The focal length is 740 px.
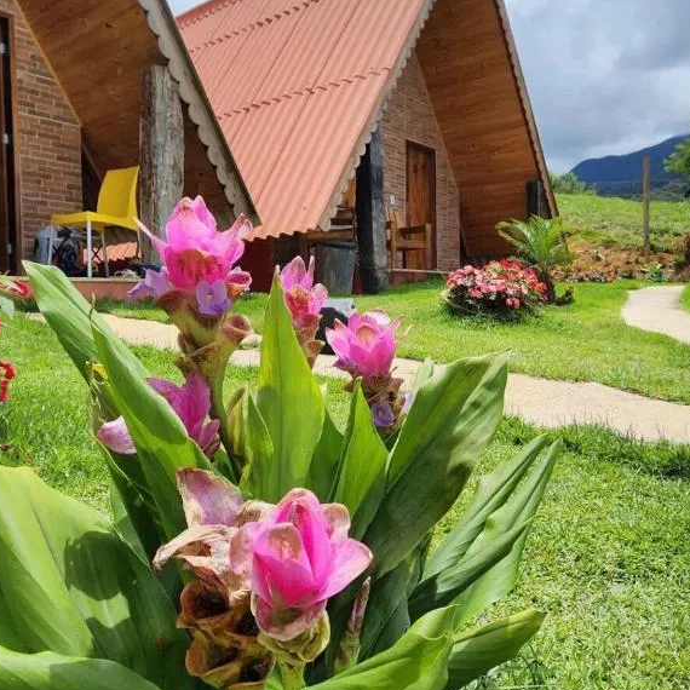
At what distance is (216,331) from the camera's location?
82cm

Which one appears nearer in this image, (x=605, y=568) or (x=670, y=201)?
(x=605, y=568)

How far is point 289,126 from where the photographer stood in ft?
35.4

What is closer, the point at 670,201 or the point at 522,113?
the point at 522,113

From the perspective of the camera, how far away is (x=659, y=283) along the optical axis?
62.6ft

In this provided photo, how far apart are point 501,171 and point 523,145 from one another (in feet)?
3.76

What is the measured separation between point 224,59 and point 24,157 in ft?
17.2

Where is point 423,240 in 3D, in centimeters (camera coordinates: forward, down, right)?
(1359, -193, 144)

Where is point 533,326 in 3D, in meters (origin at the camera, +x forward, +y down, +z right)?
(9.07, -0.23, 2.31)

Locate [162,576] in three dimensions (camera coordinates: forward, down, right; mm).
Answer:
(873, 274, -215)

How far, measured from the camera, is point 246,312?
8054 mm

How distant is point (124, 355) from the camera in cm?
81

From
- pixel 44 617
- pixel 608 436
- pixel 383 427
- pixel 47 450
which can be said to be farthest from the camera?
pixel 608 436

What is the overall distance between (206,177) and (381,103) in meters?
2.99

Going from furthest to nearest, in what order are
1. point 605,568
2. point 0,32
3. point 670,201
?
point 670,201
point 0,32
point 605,568

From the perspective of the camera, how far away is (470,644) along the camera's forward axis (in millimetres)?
895

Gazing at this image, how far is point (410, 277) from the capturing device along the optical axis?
1330 cm

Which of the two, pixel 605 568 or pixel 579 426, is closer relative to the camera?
pixel 605 568

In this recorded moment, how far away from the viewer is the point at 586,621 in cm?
197

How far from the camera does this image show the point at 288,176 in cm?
1002

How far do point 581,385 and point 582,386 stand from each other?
0.05m

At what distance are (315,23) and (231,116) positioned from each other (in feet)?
7.54

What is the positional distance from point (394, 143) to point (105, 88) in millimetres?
6076
